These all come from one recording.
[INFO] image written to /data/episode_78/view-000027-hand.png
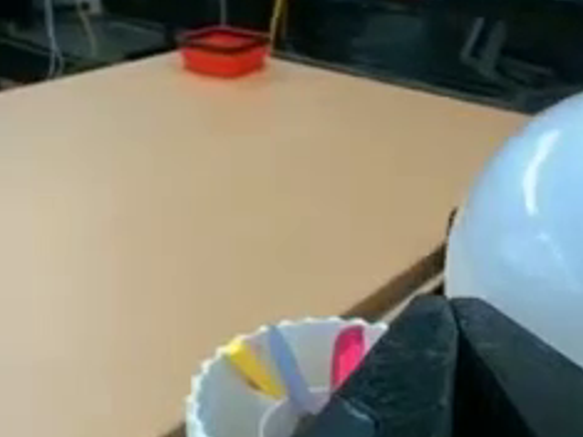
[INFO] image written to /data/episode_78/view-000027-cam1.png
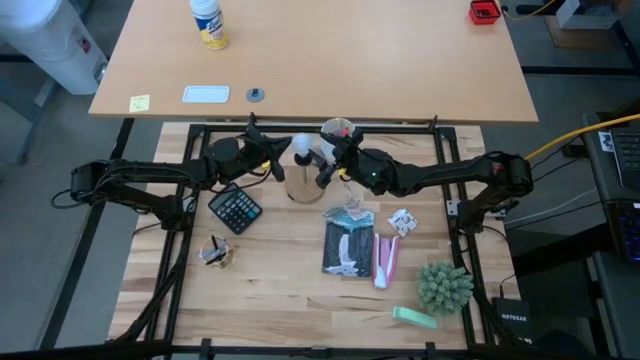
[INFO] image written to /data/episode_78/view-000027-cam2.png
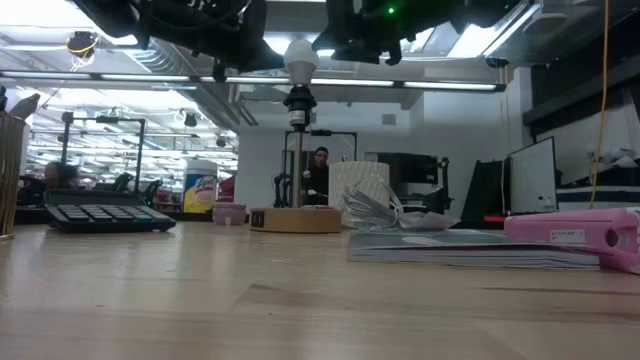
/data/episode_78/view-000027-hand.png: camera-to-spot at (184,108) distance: 1081 millimeters
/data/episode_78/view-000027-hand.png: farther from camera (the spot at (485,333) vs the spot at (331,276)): the spot at (331,276)
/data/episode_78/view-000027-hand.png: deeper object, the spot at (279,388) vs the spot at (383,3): the spot at (383,3)
